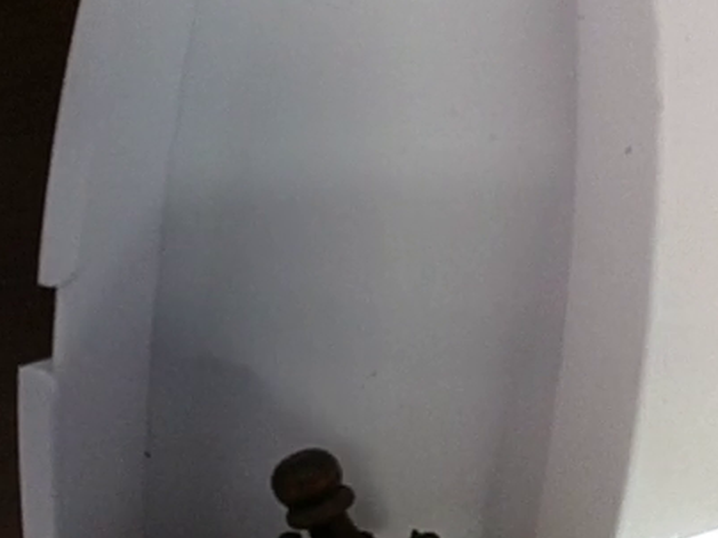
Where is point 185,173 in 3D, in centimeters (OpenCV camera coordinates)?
(-3.2, -1.8, 10.6)

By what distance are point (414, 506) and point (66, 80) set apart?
0.303 feet

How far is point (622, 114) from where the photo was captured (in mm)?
108

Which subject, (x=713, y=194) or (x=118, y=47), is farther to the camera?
(x=713, y=194)

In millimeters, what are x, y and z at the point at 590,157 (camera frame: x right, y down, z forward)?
(45, -21, 108)

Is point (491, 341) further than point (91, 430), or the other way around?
point (491, 341)

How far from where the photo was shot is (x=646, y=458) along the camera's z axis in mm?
108

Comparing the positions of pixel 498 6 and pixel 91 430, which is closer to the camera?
pixel 91 430

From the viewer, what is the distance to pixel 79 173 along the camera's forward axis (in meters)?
0.07

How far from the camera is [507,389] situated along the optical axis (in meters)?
0.11

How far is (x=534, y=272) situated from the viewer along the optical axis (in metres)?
0.11

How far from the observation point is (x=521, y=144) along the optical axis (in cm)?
10.8

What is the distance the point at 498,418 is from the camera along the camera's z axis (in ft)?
0.35

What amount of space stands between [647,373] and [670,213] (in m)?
0.03

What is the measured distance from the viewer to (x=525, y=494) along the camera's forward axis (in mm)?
107

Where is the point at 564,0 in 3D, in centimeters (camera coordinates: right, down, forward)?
(4.2, -5.5, 10.9)

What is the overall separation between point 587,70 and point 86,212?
0.310 feet

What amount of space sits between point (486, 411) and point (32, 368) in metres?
0.08

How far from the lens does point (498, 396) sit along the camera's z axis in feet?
0.35

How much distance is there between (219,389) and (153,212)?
3.4 cm
